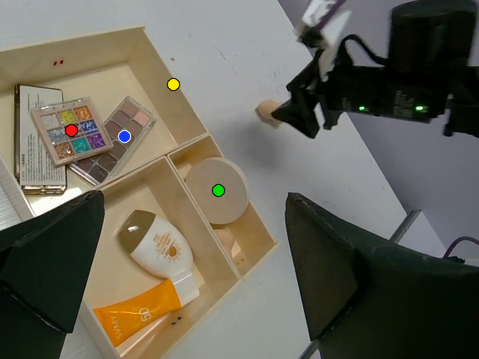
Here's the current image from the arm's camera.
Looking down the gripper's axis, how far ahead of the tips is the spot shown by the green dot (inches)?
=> 6.1 inches
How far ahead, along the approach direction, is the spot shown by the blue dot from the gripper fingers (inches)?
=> 8.3 inches
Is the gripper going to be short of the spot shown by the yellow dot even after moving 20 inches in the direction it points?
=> no
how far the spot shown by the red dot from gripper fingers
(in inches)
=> 11.0 inches
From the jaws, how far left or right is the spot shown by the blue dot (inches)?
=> 3.9 inches left
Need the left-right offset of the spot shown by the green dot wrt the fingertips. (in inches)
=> 0.8 inches right
